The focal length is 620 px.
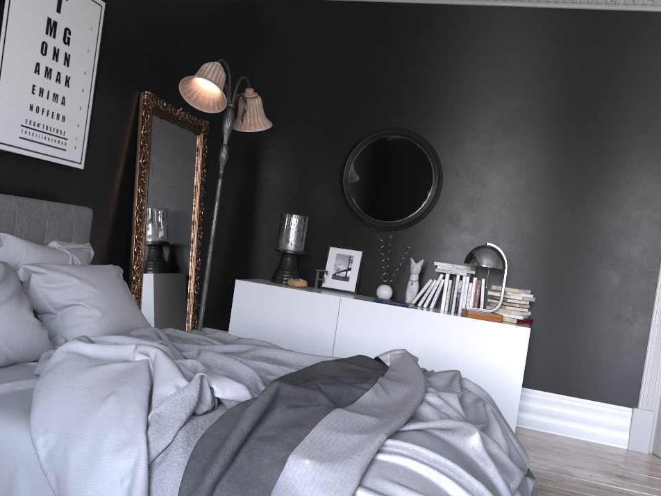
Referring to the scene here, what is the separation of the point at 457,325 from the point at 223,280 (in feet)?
7.80

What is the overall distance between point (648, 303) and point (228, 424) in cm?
418

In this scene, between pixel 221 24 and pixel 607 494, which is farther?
pixel 221 24

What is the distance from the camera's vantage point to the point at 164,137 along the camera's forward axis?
4.75m

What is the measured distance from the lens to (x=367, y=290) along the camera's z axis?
18.2 feet

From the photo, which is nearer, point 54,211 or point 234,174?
point 54,211

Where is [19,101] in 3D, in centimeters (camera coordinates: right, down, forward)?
(-167, -79, 336)

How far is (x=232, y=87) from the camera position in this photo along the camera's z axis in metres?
5.82

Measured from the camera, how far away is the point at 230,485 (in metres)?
1.66

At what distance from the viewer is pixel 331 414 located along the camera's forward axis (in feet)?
6.51

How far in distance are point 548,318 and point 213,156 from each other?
129 inches

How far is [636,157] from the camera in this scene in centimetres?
499

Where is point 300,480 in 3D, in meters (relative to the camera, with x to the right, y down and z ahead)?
(-0.08, 0.62, 1.64)

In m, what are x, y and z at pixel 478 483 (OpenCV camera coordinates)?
(0.46, 0.73, 1.88)

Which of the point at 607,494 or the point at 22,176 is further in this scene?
the point at 607,494

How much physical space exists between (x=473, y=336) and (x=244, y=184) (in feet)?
8.59

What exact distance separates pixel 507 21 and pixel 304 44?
1.82 metres

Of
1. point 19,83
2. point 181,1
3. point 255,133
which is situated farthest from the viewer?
point 255,133

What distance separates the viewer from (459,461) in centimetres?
207

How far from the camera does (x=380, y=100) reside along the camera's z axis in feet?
18.3

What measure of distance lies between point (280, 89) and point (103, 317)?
3384 millimetres

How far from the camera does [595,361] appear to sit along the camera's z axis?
5012 mm

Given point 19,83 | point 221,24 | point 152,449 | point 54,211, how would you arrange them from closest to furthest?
point 152,449 → point 19,83 → point 54,211 → point 221,24
